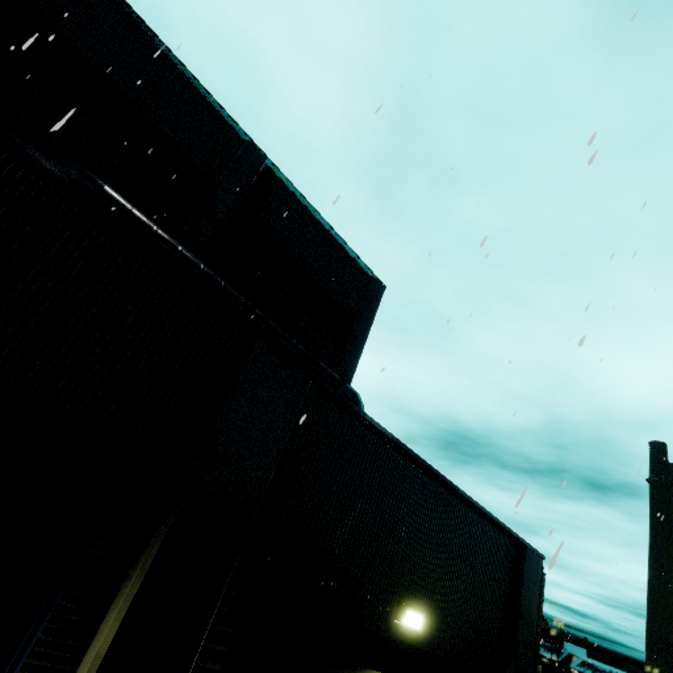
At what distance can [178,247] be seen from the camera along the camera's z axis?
1187cm

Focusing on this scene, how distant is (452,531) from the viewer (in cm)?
790

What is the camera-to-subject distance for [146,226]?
36.8 ft

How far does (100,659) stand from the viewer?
3.59 metres

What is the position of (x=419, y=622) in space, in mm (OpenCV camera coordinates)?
(1254, 4319, 6670)

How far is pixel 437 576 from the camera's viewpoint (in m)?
7.41

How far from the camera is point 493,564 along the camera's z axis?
8799mm

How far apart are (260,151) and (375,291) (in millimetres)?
7837

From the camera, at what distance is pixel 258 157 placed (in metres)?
15.5

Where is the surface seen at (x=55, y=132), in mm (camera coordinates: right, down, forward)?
(-7615, -5585, 10874)

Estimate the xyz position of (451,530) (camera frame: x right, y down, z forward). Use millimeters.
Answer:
(2065, 3469, 7878)

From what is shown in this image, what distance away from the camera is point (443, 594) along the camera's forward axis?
7488 millimetres

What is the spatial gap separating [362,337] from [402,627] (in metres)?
12.7

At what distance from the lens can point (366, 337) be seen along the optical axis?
18747 mm
